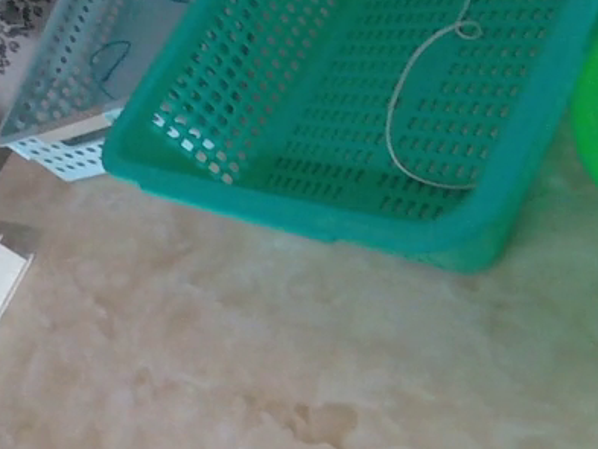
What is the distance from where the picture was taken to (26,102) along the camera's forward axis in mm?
556

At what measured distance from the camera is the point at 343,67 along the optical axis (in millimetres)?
469

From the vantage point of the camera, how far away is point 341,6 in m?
0.49

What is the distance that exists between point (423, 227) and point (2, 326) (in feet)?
1.42

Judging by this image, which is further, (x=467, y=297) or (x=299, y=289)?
(x=299, y=289)

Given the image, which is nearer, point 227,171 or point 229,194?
point 229,194

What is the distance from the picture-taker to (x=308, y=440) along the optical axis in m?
0.33

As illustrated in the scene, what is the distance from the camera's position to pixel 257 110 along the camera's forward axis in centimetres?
45.3

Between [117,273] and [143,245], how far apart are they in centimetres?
3.1

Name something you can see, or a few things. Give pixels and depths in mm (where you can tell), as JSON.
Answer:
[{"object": "blue cable", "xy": [110, 58]}, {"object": "light blue basket", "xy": [76, 81], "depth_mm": 611}]

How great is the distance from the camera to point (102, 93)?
63.3cm

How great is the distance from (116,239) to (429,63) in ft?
0.93

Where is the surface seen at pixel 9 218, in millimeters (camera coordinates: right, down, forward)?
(-306, -7, 608)

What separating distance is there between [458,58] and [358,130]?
79mm

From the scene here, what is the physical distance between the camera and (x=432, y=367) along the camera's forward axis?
1.042 ft

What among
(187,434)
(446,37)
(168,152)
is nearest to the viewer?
(187,434)

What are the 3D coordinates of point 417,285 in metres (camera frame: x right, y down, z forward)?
(0.067, 0.035, 0.347)

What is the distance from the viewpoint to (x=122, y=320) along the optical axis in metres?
0.45
